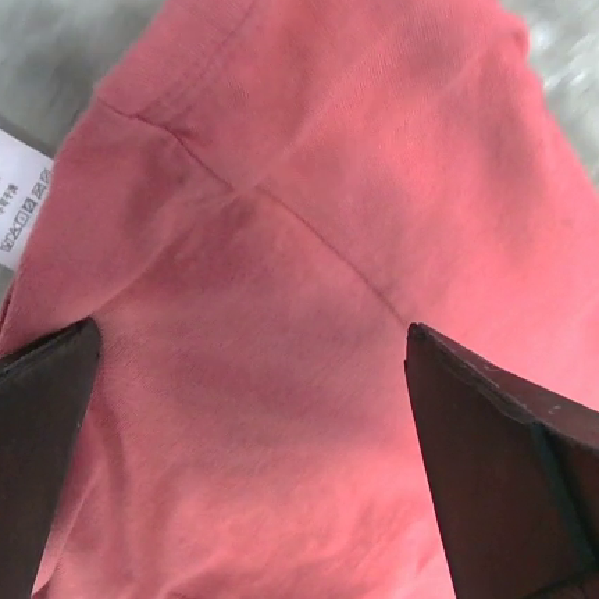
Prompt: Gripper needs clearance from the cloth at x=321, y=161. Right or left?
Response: left

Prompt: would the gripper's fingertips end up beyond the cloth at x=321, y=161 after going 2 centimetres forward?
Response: no

